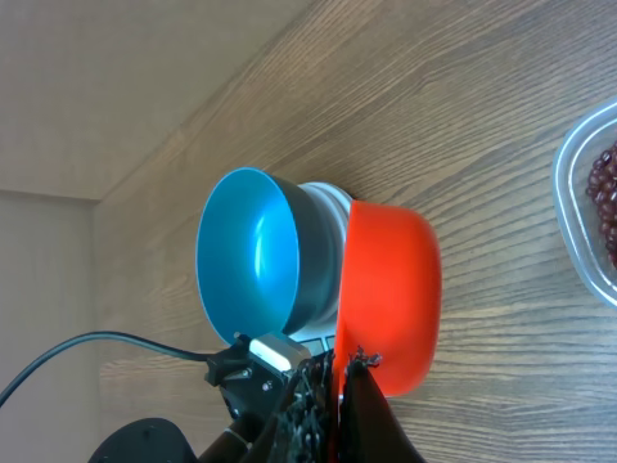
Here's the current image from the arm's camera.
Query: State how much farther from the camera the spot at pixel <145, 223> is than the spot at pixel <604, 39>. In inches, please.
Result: 22.0
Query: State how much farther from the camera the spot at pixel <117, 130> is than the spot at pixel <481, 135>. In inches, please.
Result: 15.7
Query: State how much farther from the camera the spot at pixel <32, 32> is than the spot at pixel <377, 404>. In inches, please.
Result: 16.8
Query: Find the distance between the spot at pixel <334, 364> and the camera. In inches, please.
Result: 3.4
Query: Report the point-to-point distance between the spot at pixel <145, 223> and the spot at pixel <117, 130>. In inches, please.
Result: 7.1
